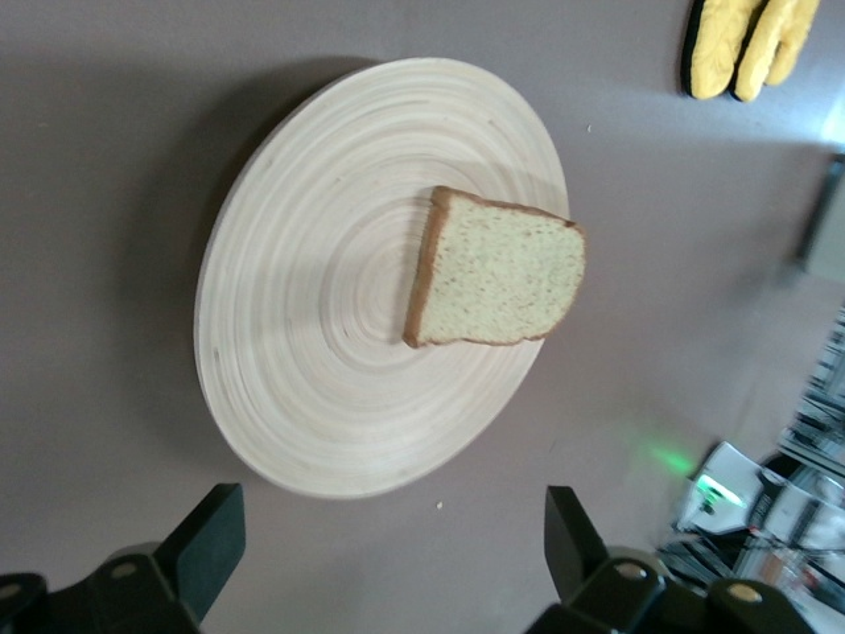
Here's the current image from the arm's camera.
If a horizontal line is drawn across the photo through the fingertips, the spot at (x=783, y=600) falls below it.
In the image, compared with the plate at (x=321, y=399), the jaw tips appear lower.
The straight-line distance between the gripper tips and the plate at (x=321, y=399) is 0.20 m.
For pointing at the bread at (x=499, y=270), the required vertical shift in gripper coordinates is up.
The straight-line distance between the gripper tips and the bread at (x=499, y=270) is 0.25 m.
